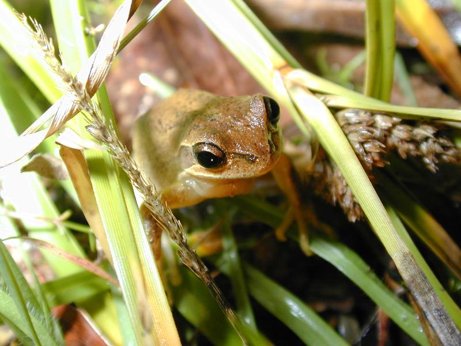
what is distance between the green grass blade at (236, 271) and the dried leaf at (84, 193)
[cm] 2.5
